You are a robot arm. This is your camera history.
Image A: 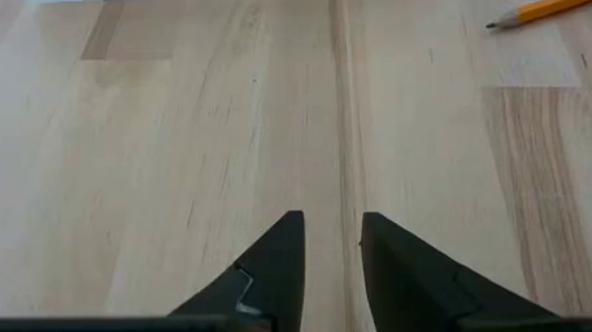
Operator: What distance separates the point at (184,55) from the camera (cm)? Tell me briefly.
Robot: 19.4 cm.
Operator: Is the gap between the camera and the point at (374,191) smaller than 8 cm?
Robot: no
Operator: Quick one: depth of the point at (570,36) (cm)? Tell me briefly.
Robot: 18.9 cm, roughly.
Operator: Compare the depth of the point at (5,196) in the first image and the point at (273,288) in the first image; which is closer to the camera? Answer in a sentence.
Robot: The nearer one is the point at (273,288) in the first image.
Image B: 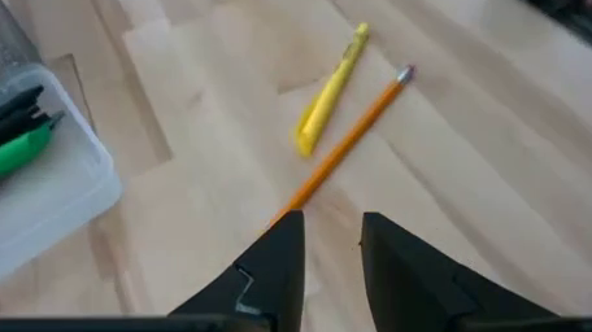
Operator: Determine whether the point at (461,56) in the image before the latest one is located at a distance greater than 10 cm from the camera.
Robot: yes
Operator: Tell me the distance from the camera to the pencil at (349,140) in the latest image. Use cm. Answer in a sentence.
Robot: It's 29.2 cm away.
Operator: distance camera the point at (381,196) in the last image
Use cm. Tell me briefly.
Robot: Around 27.4 cm.
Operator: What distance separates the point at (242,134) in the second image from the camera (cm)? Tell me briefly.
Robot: About 30.7 cm from the camera.
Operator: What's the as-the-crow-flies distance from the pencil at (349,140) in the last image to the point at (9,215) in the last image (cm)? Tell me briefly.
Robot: 23.4 cm or so.
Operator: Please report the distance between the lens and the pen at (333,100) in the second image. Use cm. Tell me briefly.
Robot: 31.1 cm, roughly.
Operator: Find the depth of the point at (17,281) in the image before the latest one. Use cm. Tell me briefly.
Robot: Estimated at 14.2 cm.
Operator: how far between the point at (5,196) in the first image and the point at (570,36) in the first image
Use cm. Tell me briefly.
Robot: Straight line: 24.8 cm.
